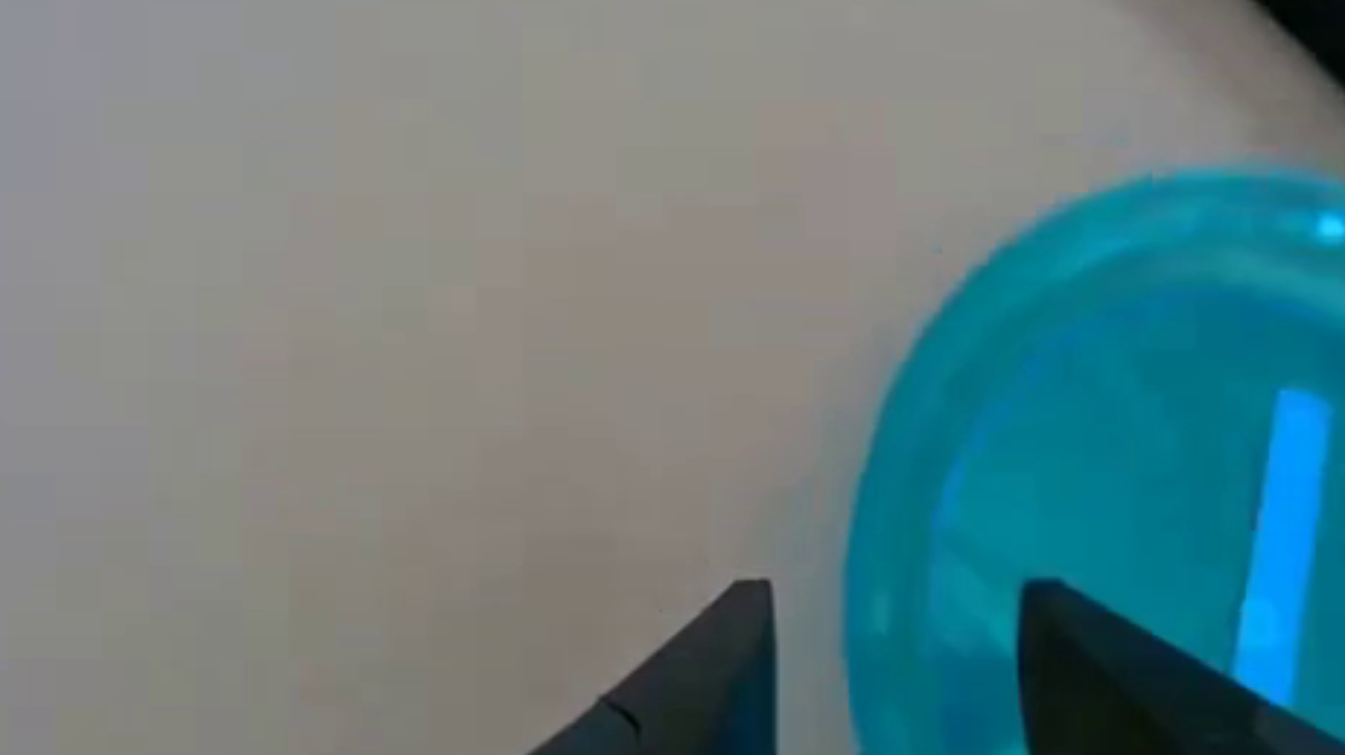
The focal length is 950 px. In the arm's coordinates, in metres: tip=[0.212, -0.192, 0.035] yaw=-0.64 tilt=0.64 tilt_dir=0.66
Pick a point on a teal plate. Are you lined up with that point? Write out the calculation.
Teal plate: at (1247, 415)
Spot straight below the gripper: (818, 669)
Error right in the picture ≈ 0.077 m
Error up in the picture ≈ 0.045 m
Picture right, in the arm's axes = (cos(yaw), sin(yaw)) = (cos(-0.64), sin(-0.64)) = (0.802, -0.597)
Picture up, in the arm's axes = (-sin(yaw), cos(yaw)) = (0.597, 0.802)
Move = error right × picture right + error up × picture up = 0.077 × (0.802, -0.597) + 0.045 × (0.597, 0.802) = (0.089, -0.010) m
New position = tip + move = (0.212, -0.192) + (0.089, -0.010) = (0.301, -0.202) m
Distance to move = √(0.089² + (-0.010)²) = 0.090 m
Lined up (within 0.02 m)? 0.090 ≥ 0.02, so no
